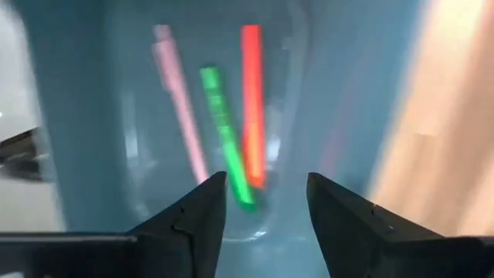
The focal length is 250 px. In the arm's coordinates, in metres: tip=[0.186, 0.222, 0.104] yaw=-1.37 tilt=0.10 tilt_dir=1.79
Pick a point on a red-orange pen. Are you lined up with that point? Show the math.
Red-orange pen: pixel (252, 101)
Going straight down, the gripper lands at: (274, 116)
Error right in the image ≈ -0.020 m
Error up in the image ≈ 0.014 m
Image right, in the arm's axes = (cos(yaw), sin(yaw)) = (cos(-1.37), sin(-1.37)) = (0.199, -0.980)
Image up, in the arm's axes = (-sin(yaw), cos(yaw)) = (0.980, 0.199)
Move = error right × image right + error up × image up = -0.020 × (0.199, -0.980) + 0.014 × (0.980, 0.199) = (0.010, 0.022) m
Target = tip + move = (0.186, 0.222) + (0.010, 0.022) = (0.196, 0.244) m
Distance to move = √(0.010² + 0.022²) = 0.024 m
Lined up (within 0.02 m)? 0.024 ≥ 0.02, so no
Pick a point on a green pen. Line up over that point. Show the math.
Green pen: pixel (225, 134)
Going straight down, the gripper lands at: (274, 116)
Error right in the image ≈ -0.044 m
Error up in the image ≈ -0.015 m
Image right, in the arm's axes = (cos(yaw), sin(yaw)) = (cos(-1.37), sin(-1.37)) = (0.199, -0.980)
Image up, in the arm's axes = (-sin(yaw), cos(yaw)) = (0.980, 0.199)
Move = error right × image right + error up × image up = -0.044 × (0.199, -0.980) + (-0.015) × (0.980, 0.199) = (-0.023, 0.040) m
Target = tip + move = (0.186, 0.222) + (-0.023, 0.040) = (0.163, 0.262) m
Distance to move = √((-0.023)² + 0.040²) = 0.046 m
Already lined up (within 0.02 m)? 0.046 ≥ 0.02, so no
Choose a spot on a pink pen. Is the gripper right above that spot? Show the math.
Pink pen: pixel (179, 109)
Going straight down, the gripper lands at: (274, 116)
Error right in the image ≈ -0.083 m
Error up in the image ≈ 0.008 m
Image right, in the arm's axes = (cos(yaw), sin(yaw)) = (cos(-1.37), sin(-1.37)) = (0.199, -0.980)
Image up, in the arm's axes = (-sin(yaw), cos(yaw)) = (0.980, 0.199)
Move = error right × image right + error up × image up = -0.083 × (0.199, -0.980) + 0.008 × (0.980, 0.199) = (-0.009, 0.083) m
Target = tip + move = (0.186, 0.222) + (-0.009, 0.083) = (0.177, 0.305) m
Distance to move = √((-0.009)² + 0.083²) = 0.083 m
Lined up (within 0.02 m)? 0.083 ≥ 0.02, so no
